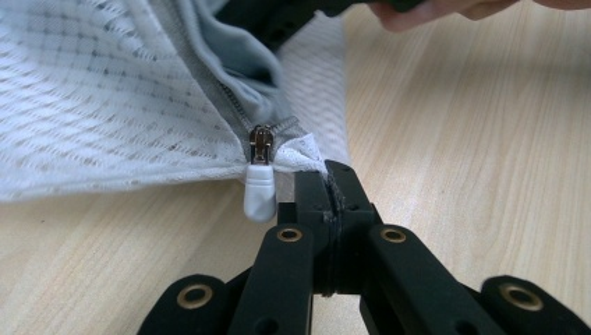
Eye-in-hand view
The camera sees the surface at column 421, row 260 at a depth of six centimetres.
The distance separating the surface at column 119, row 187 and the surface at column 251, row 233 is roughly five centimetres.
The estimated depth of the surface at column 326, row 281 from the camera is eight centimetres.
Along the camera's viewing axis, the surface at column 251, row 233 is thirteen centimetres out.
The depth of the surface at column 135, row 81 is twelve centimetres.
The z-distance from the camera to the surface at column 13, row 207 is twelve centimetres.
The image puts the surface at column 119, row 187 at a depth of eleven centimetres.
